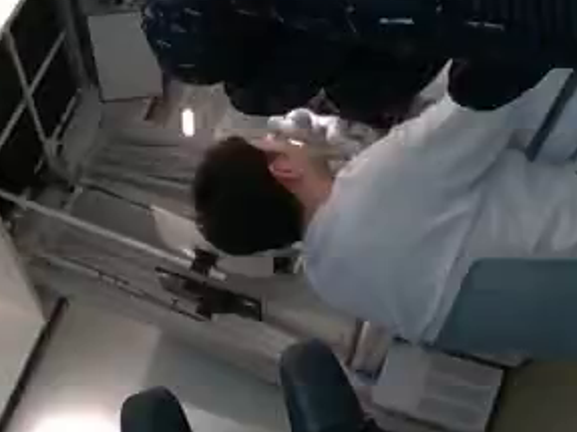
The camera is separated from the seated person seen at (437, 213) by one hundred thirty-five centimetres.
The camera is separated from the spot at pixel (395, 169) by one hundred thirty-six centimetres.
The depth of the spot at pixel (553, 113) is one hundred forty-four centimetres.
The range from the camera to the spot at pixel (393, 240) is one hundred thirty-seven centimetres.
